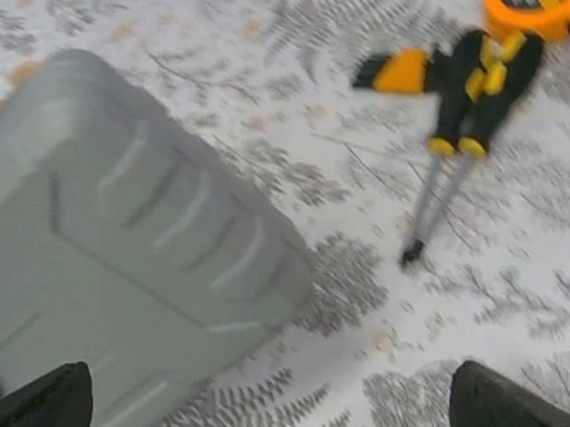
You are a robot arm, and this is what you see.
What distance separates the point at (321, 360) from the camera? [mm] Roughly is fine. Format: JSON
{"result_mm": 341}
depth of the point at (61, 142)
[mm] Roughly is fine. Format: JSON
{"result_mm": 183}
Which lies at the greater depth: the point at (307, 207) or the point at (371, 28)? Format: JSON
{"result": "point at (371, 28)"}
